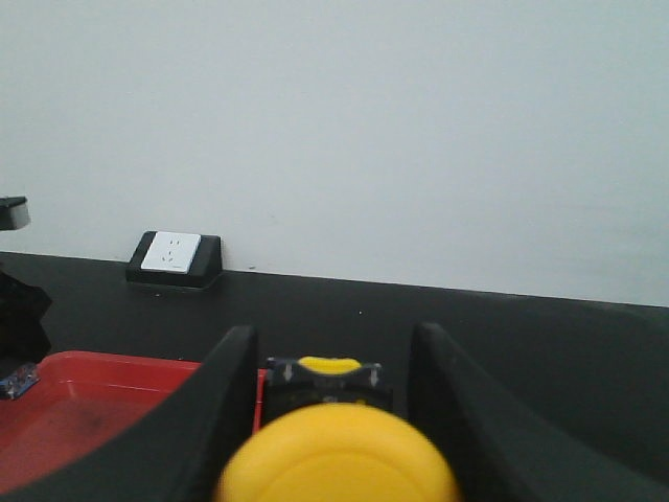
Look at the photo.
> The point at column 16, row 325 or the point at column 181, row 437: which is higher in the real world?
The point at column 181, row 437.
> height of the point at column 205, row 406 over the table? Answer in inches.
Approx. 13.1 inches.
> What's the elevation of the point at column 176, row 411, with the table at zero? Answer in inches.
Approx. 13.1 inches.
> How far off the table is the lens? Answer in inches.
Approx. 15.2 inches.
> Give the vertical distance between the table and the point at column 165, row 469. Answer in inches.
Approx. 13.2 inches.
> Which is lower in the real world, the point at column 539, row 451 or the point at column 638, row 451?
The point at column 638, row 451.
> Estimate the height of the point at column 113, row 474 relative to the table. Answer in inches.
Approx. 13.2 inches.
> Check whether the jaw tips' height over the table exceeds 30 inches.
No.
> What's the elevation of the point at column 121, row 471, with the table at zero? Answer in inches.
Approx. 13.2 inches.
